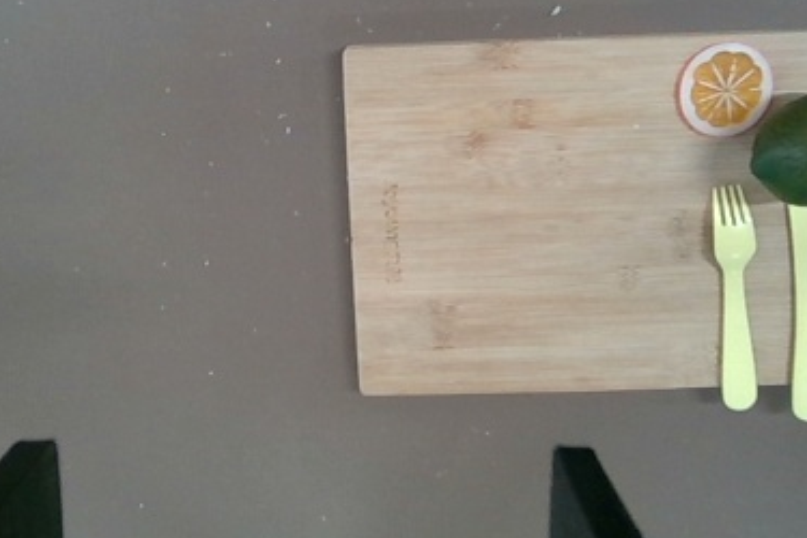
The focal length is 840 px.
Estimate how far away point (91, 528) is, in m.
0.625
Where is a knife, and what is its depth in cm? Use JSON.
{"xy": [805, 222], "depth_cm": 52.5}
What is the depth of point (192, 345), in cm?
58.3
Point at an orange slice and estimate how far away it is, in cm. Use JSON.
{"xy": [724, 82], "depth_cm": 50.3}
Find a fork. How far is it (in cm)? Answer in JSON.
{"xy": [734, 229], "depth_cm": 52.0}
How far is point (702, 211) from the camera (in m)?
0.528
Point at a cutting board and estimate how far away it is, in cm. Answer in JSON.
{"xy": [532, 179], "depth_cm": 52.7}
